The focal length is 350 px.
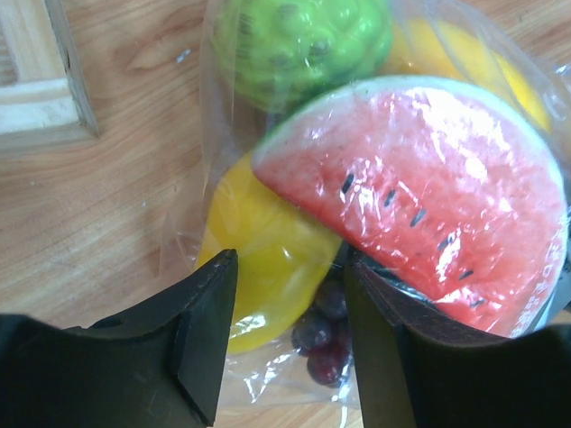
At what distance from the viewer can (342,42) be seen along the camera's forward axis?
0.131m

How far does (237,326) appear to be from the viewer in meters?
0.145

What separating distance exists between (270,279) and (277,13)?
100 millimetres

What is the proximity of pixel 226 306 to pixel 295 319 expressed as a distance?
0.039m

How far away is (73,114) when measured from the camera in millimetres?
126

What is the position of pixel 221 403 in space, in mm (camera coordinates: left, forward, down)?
(38, 206, 112)

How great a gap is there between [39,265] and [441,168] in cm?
18.5

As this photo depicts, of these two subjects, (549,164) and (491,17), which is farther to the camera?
(491,17)

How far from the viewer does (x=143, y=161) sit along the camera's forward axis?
18.2 cm

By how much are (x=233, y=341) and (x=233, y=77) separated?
0.108 meters

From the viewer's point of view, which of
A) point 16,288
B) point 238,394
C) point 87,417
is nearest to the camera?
point 87,417

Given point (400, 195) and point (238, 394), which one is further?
point (238, 394)

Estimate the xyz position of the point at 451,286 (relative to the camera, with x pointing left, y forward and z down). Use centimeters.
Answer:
(-6.5, 13.5, 2.9)

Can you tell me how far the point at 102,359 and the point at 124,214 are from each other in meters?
0.146

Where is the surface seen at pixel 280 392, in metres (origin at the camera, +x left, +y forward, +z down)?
(0.003, 0.217, 0.111)

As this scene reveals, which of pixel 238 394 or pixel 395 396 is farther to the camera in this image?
pixel 238 394

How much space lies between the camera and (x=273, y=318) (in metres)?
0.146

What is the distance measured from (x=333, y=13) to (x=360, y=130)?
0.045 meters

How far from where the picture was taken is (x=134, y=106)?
0.587 ft

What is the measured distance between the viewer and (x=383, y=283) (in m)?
0.109

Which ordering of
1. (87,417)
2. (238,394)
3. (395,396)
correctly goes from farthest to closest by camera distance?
(238,394), (395,396), (87,417)

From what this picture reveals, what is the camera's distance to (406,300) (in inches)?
3.70

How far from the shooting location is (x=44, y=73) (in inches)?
4.76
